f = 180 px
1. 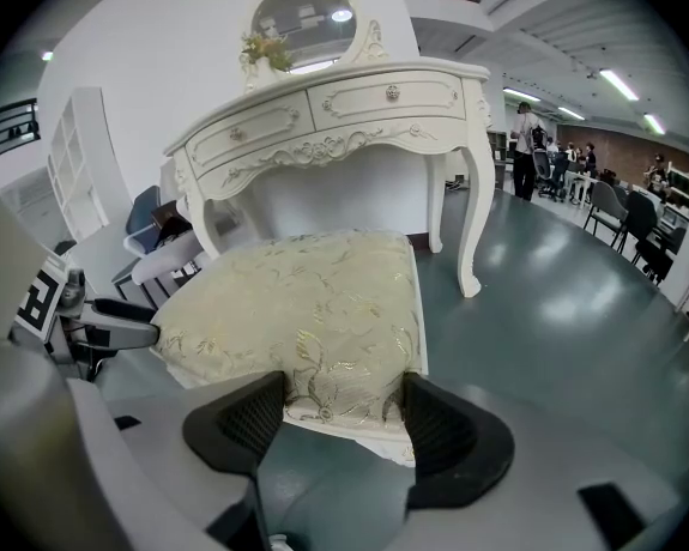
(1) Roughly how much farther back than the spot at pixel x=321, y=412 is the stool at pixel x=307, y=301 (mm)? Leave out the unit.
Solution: 39
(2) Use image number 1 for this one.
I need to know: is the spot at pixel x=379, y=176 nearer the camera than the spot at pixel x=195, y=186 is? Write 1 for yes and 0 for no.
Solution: 0
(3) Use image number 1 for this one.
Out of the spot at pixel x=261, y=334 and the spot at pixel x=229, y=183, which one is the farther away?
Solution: spot at pixel x=229, y=183
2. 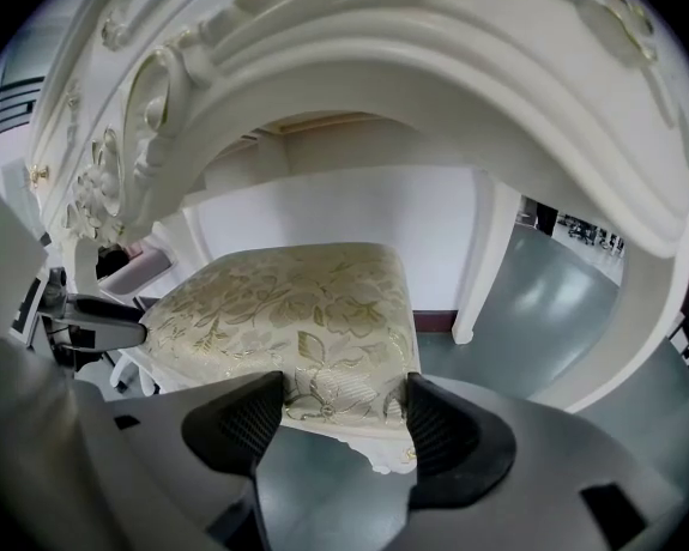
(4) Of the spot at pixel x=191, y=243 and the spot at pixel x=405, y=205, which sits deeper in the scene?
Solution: spot at pixel x=191, y=243
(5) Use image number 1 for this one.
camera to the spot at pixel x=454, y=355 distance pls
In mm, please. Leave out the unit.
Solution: 477
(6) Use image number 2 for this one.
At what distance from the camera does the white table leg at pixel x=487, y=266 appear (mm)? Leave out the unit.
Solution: 372
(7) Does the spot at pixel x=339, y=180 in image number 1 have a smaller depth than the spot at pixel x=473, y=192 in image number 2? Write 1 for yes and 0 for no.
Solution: 0
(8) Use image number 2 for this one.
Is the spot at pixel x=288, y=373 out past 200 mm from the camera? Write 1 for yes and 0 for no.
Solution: 0
